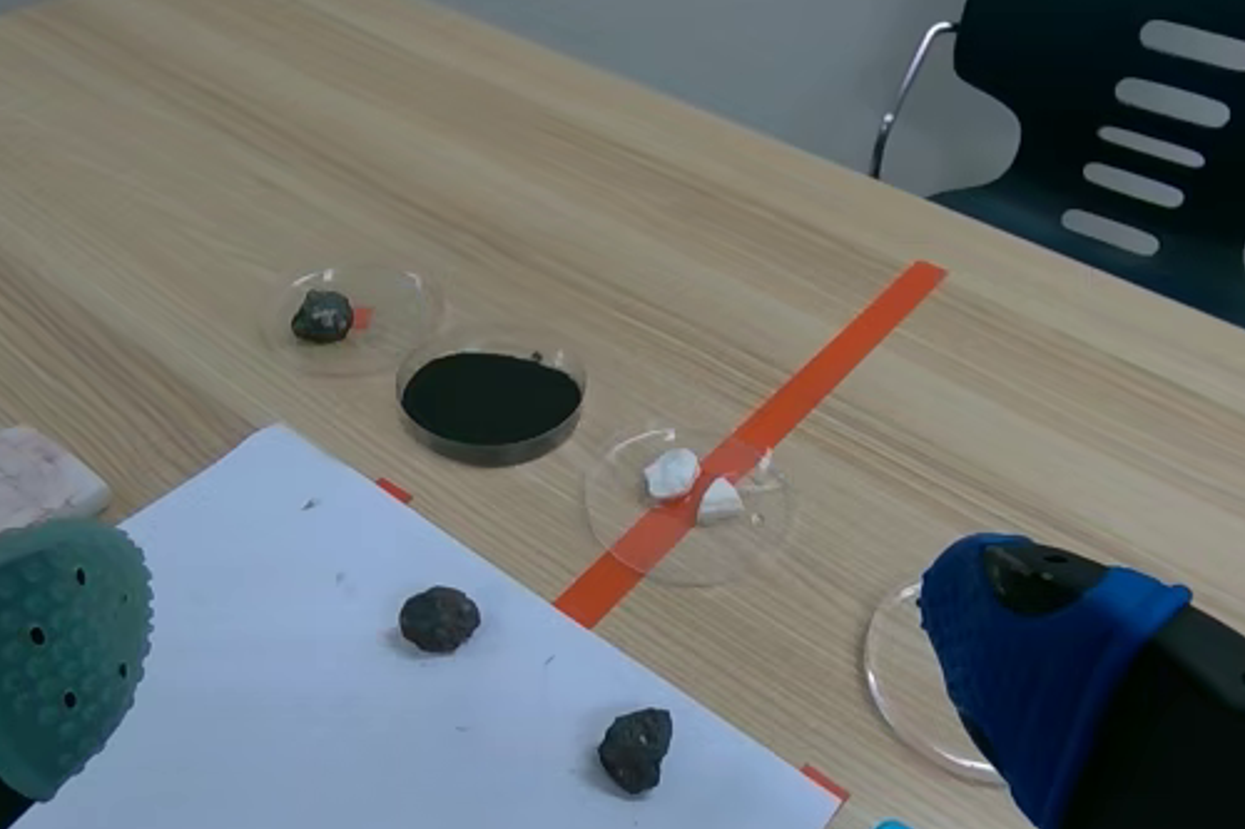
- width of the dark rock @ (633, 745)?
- 2.3 cm
